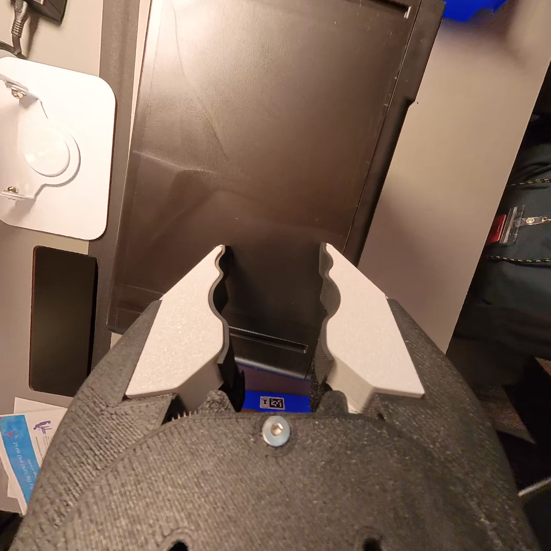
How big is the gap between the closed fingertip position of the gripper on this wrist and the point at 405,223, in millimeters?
298

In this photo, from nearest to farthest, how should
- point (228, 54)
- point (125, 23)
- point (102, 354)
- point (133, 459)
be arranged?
point (133, 459) < point (228, 54) < point (125, 23) < point (102, 354)

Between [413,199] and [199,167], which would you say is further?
[413,199]

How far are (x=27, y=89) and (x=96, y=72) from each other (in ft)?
0.316

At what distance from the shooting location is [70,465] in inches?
1.91

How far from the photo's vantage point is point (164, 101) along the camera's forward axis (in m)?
0.138

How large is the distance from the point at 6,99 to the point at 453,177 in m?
0.650

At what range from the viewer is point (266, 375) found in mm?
404

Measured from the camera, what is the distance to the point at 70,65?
320 millimetres

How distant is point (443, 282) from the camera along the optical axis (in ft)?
1.239

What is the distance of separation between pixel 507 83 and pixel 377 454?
0.520 m

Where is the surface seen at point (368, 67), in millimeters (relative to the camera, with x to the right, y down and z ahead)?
(53, -119, 133)

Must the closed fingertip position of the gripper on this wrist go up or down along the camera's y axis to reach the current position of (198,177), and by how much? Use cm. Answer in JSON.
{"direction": "up", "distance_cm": 4.5}

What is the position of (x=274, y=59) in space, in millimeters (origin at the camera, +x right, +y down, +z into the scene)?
(-1, -124, 133)

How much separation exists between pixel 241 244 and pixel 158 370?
3.84 inches

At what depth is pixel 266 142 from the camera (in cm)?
14.0

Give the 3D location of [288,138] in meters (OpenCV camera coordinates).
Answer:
(0.008, -0.083, 0.140)

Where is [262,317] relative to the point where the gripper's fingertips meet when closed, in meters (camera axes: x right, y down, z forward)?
(-0.009, 0.045, 0.007)

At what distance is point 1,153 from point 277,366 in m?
0.491

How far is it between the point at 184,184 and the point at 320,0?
127mm

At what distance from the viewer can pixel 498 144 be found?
0.342 m

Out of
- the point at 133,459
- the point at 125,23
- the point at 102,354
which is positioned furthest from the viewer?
the point at 102,354

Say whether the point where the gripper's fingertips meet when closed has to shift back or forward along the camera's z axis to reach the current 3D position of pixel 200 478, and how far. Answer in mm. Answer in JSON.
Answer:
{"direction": "back", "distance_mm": 109}

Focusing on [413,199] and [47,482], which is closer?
[47,482]

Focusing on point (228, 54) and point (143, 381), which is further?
point (228, 54)

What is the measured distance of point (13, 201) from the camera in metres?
0.345

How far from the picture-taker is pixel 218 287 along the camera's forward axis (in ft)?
0.340
